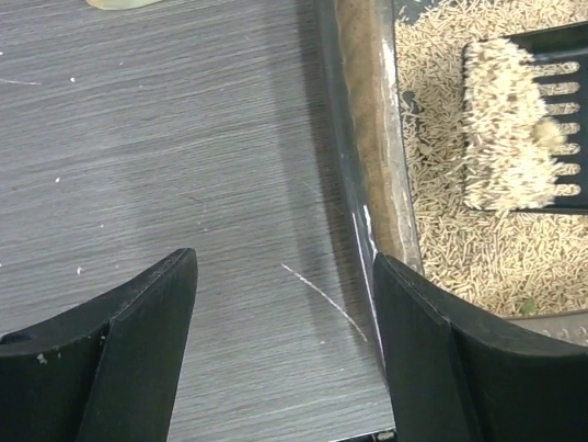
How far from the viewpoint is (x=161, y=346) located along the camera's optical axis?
109mm

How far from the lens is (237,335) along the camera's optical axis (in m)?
0.295

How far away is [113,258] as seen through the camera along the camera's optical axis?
0.964 ft

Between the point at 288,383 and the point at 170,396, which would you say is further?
the point at 288,383

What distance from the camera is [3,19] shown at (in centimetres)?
29.9

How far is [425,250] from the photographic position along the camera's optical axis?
286 mm

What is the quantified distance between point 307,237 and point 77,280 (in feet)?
0.529

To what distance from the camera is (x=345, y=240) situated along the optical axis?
0.302 meters

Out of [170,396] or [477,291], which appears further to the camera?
[477,291]

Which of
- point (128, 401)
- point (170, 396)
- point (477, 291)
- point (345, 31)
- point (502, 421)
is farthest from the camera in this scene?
point (477, 291)

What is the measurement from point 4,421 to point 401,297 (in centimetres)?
8.8

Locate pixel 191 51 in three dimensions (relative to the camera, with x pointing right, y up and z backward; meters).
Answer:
(-0.074, 0.122, -0.304)

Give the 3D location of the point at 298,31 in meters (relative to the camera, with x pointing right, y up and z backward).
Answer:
(0.003, 0.138, -0.308)

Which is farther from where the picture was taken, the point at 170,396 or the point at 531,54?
the point at 531,54

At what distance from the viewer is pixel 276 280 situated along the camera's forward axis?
29.8cm

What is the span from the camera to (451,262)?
11.12 inches

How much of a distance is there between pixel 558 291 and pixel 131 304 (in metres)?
0.293

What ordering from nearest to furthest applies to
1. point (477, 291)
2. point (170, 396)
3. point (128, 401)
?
point (128, 401), point (170, 396), point (477, 291)

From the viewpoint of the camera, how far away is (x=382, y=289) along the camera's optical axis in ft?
0.440

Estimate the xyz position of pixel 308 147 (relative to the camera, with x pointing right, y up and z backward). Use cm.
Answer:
(1.0, 5.2, -30.4)

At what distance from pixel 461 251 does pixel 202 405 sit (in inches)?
7.99

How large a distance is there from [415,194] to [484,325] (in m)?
0.217

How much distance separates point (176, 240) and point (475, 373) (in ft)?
0.829
